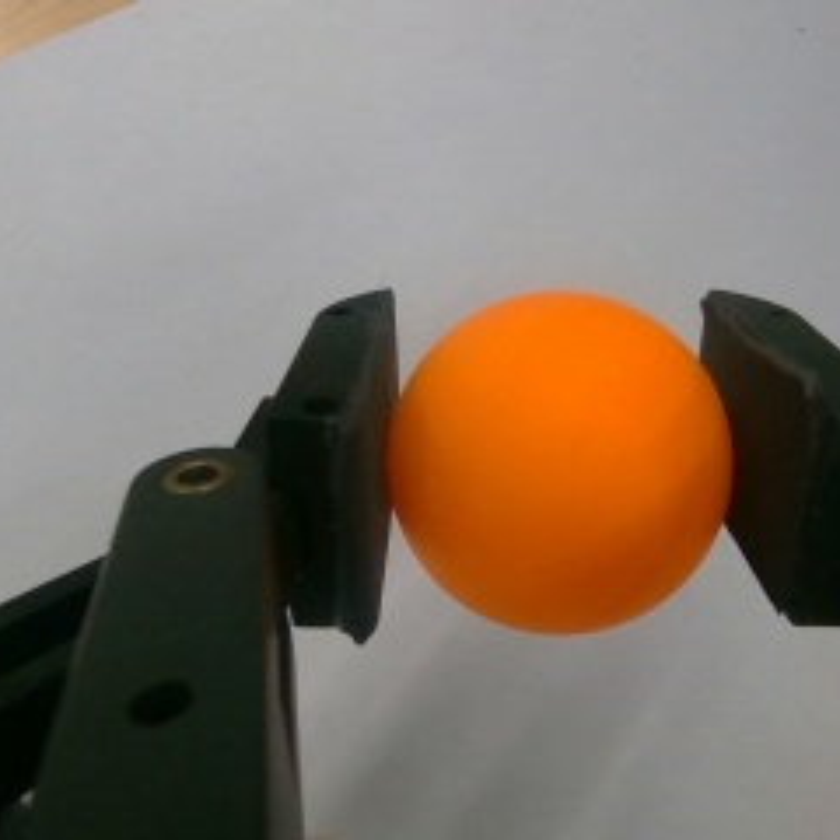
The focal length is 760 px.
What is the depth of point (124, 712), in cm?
5.1
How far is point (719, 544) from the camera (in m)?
0.179
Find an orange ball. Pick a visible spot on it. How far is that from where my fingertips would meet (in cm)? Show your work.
Where the fingertips would meet: at (533, 387), depth ≈ 10.8 cm
Orange ball: at (561, 460), depth ≈ 8.5 cm
Forward = object depth - fingertip depth = 8.5 - 10.8 = -2.3 cm
Right of the fingertips ≈ 0.2 cm
Down from the fingertips ≈ 0.9 cm
Total distance = √(forward² + right² + down²) = √((-2.3)² + 0.2² + 0.9²) = 2.5 cm
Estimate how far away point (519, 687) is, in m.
0.155
